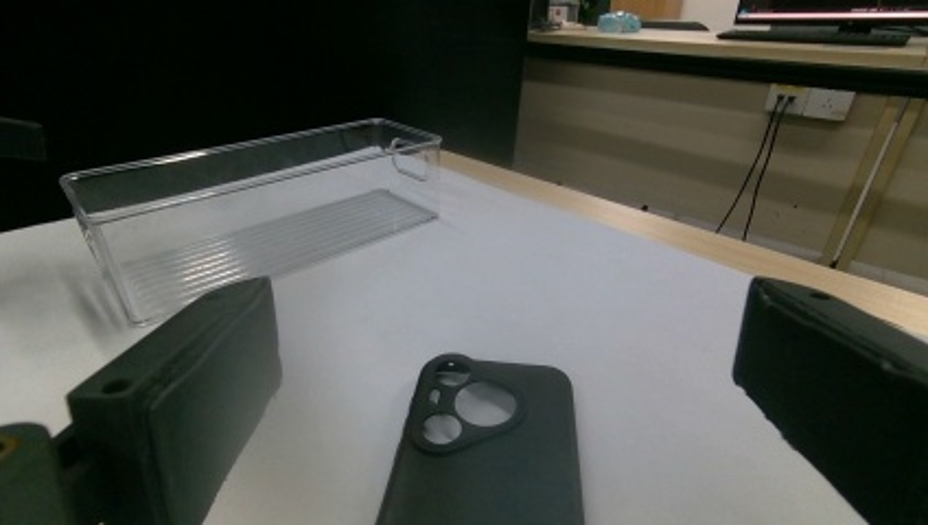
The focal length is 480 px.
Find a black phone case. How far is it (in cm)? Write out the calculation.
Pixel: (491, 477)
Edge pixels: (401, 439), (576, 439)
Size in pixels = 576 − 401 = 175 px
Actual size ≈ 7.6 cm
Distance = focal length × actual size / size in pixels = 480 × 7.6 / 175 = 20.8 cm
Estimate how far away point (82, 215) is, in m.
0.26
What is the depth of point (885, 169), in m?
1.15
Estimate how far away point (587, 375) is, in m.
0.26
